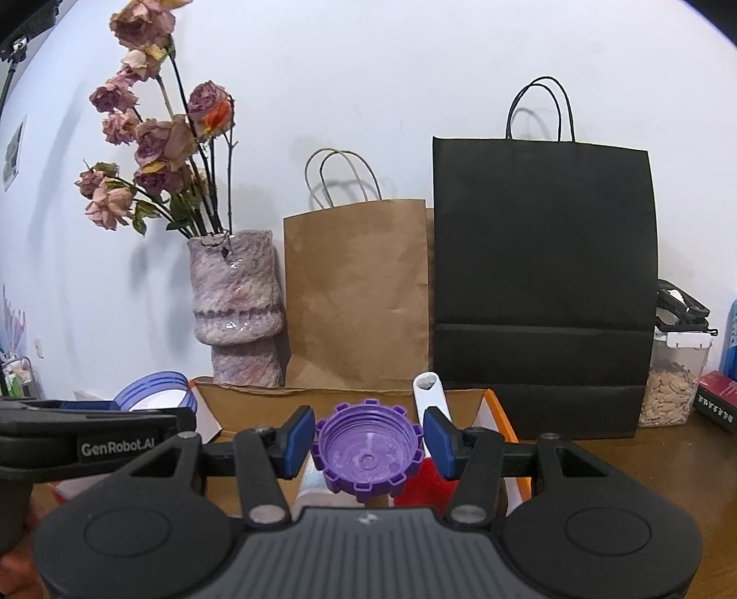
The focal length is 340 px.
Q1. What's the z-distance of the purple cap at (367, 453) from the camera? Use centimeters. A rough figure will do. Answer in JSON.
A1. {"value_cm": 15}

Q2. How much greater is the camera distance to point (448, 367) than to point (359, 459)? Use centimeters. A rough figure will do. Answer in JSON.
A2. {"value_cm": 21}

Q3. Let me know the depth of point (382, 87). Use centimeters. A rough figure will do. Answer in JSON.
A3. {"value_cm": 40}

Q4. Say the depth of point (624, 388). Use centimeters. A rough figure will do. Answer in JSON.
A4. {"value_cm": 30}

